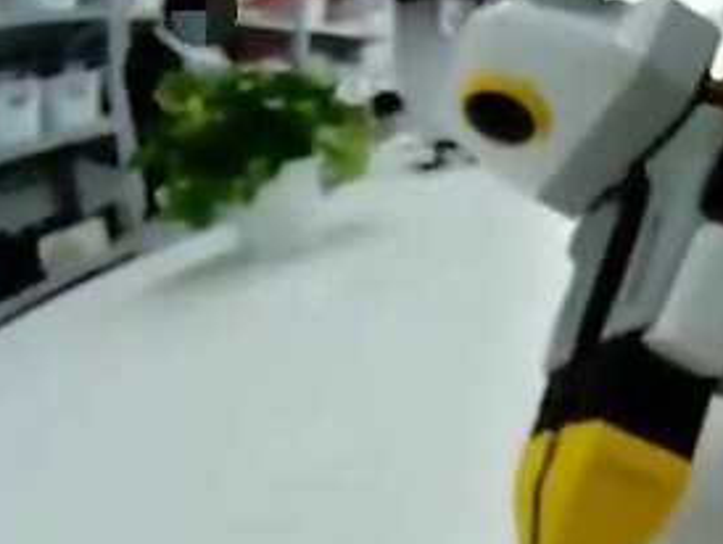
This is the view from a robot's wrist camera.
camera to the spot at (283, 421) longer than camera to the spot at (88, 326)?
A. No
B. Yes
A

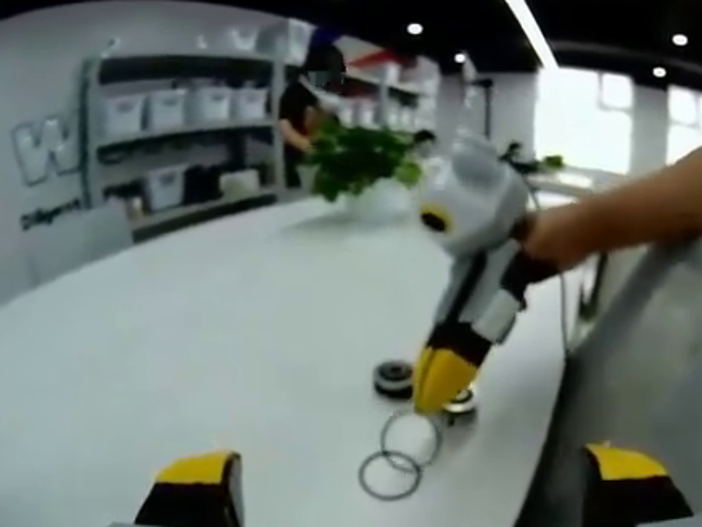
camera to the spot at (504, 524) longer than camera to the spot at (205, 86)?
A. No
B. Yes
A

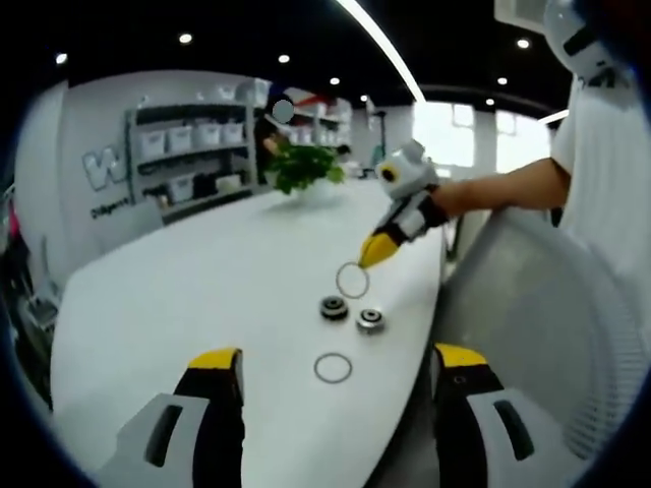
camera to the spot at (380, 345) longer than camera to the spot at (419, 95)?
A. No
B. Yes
A

